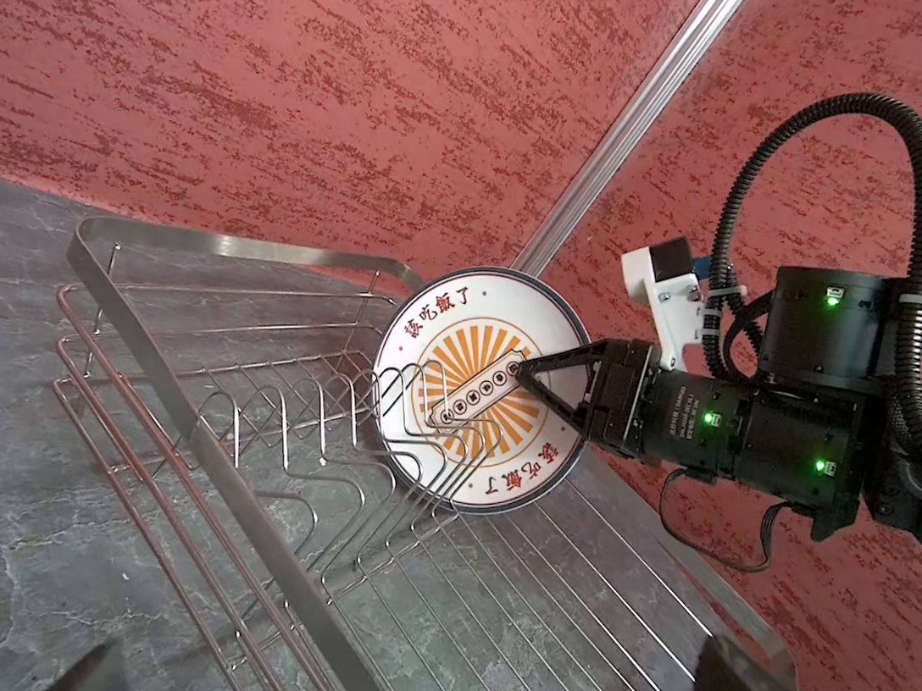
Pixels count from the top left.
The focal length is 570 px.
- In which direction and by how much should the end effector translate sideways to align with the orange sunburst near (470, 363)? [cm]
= right 5.3
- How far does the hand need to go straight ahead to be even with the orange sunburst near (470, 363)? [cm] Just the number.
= 34.3
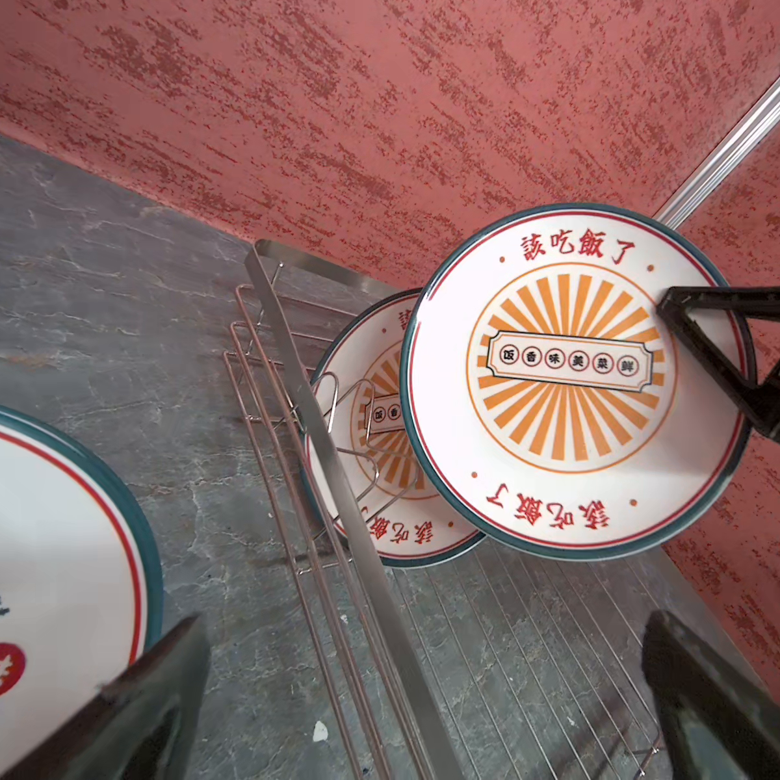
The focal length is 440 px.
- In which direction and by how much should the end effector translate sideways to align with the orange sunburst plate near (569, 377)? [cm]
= right 8.4
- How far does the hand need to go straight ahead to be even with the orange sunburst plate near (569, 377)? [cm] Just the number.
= 16.3
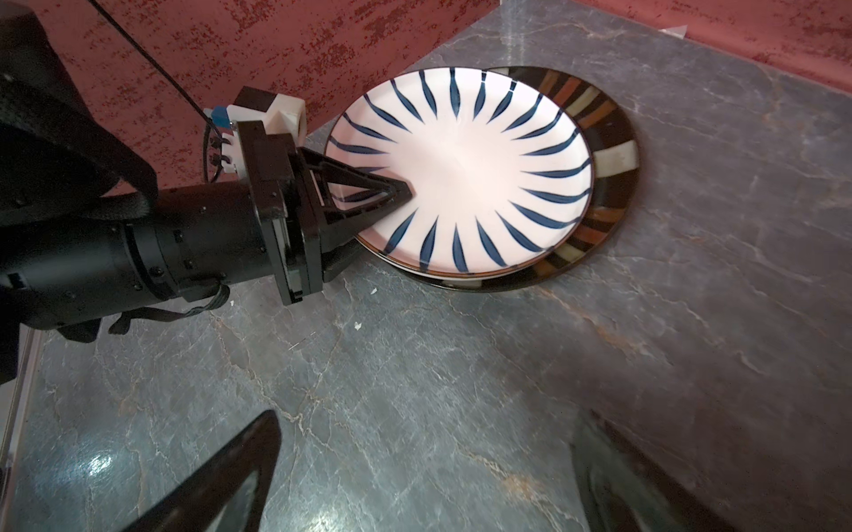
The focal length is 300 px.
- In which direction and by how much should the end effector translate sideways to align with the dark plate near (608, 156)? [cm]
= right 14.4
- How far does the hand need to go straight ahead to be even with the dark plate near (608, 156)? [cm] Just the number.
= 17.0
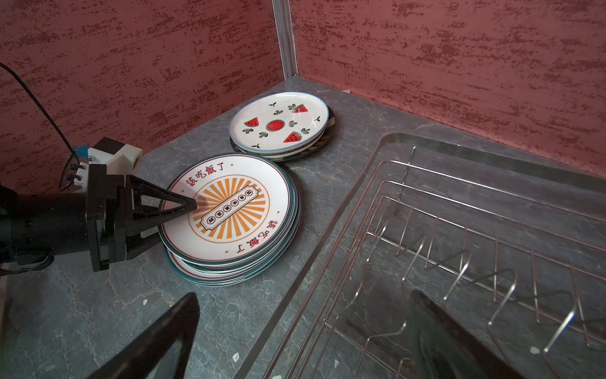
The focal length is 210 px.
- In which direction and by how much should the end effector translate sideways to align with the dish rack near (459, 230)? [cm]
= right 21.3
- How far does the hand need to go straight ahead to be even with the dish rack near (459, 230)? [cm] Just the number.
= 16.0
